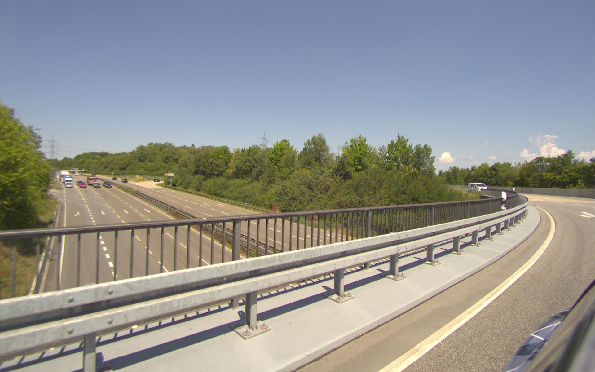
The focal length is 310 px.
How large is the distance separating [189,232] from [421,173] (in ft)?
121

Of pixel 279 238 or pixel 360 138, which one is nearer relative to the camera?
pixel 279 238

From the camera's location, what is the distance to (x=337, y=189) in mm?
58270

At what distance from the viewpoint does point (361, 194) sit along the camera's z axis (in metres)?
53.0

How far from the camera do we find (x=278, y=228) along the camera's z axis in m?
46.1

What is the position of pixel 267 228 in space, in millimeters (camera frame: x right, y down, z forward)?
(-3911, 6624, 45898)

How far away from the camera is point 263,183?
76.1 m

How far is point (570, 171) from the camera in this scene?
6148 centimetres

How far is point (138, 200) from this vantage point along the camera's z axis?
72760 millimetres

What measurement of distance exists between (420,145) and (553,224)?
4140cm

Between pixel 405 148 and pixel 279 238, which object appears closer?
pixel 279 238

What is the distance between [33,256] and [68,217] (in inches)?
1097

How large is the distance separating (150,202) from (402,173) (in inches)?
2115

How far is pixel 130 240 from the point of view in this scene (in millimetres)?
34833

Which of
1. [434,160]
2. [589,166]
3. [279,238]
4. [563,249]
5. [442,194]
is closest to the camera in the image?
[563,249]

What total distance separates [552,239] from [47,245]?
3534 centimetres

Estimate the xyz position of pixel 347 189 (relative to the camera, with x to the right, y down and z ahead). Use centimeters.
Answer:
(1011, 126, 5768)

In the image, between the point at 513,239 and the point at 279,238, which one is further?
the point at 279,238

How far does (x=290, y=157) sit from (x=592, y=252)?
233 ft

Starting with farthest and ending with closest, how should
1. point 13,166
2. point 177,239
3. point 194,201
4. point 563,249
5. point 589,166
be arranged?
point 194,201 → point 589,166 → point 177,239 → point 13,166 → point 563,249

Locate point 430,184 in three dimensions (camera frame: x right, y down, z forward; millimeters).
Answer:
(21751, 345, 48861)

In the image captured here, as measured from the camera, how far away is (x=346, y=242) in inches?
1548

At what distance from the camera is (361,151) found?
6411 cm
